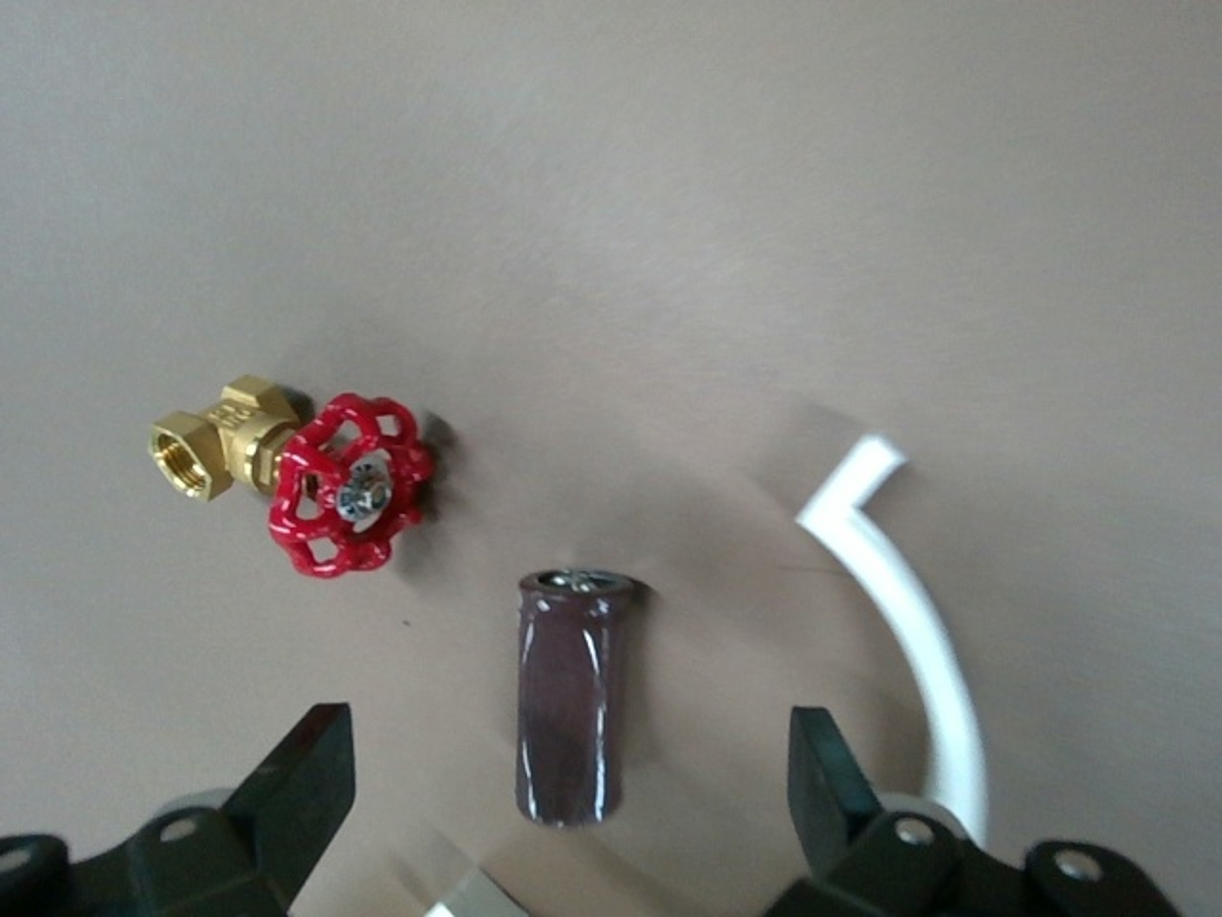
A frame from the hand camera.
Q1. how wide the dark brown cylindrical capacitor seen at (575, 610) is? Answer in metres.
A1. About 0.026 metres across.

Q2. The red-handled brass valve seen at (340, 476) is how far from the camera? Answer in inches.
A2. It's 7.2 inches away.

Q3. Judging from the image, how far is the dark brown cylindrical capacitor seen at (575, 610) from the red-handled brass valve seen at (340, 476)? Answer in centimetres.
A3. ~6.7 centimetres

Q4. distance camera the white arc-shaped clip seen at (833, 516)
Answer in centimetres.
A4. I'd say 17.1 centimetres.

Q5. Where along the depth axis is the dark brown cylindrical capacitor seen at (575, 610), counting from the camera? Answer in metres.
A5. 0.188 metres or so.

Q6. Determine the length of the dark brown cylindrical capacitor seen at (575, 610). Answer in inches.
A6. Somewhere around 2.6 inches.

